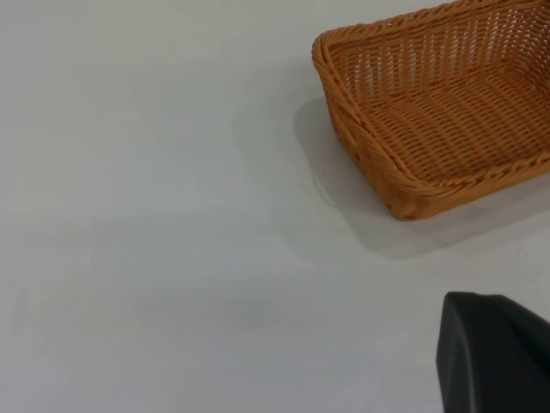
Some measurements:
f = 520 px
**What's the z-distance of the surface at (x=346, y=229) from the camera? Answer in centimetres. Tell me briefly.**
Roughly 45.9 centimeters.

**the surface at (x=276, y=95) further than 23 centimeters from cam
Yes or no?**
yes

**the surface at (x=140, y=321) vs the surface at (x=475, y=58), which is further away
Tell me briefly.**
I think the surface at (x=475, y=58).

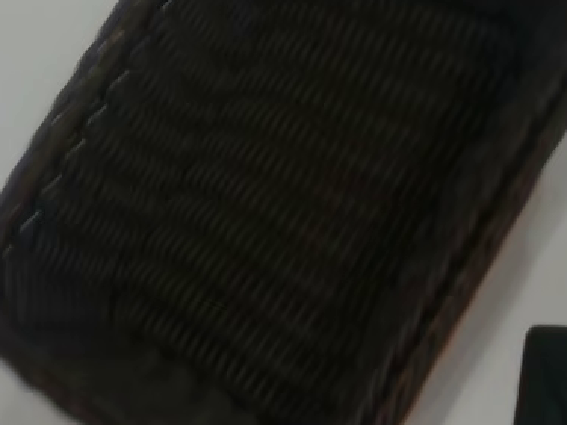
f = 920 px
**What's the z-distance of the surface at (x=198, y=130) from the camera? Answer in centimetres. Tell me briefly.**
Roughly 52.5 centimeters.

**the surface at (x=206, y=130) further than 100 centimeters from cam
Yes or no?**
no

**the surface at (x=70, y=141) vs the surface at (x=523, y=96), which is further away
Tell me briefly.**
I think the surface at (x=70, y=141).

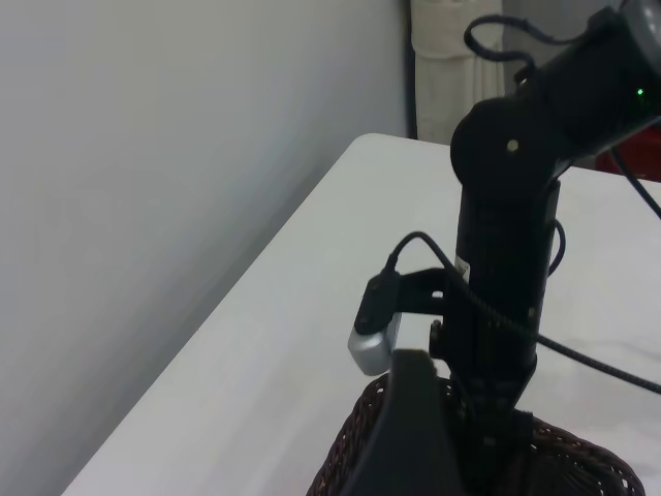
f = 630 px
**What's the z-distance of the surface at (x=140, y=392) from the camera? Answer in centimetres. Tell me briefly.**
Roughly 82.4 centimeters.

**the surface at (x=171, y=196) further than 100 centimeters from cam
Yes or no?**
no

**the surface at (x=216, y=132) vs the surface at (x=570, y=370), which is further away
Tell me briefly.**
I think the surface at (x=216, y=132).

